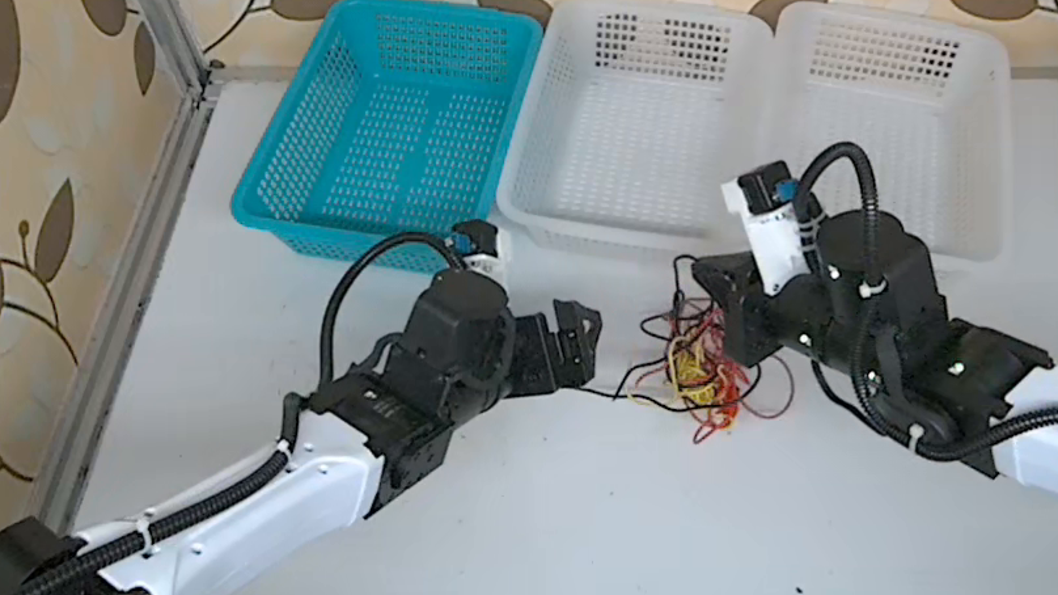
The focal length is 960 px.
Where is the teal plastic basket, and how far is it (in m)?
(402, 123), 1.176 m
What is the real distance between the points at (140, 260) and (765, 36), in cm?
76.8
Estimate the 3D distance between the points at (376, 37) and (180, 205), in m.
0.301
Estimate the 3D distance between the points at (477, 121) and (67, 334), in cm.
50.0
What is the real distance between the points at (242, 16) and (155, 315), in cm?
39.2
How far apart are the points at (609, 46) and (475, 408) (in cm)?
59.1
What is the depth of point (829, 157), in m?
0.623
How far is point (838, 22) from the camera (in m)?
1.150
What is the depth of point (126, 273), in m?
1.101
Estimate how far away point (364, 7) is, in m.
1.161
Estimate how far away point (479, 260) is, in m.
0.769
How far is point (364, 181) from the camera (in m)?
1.120
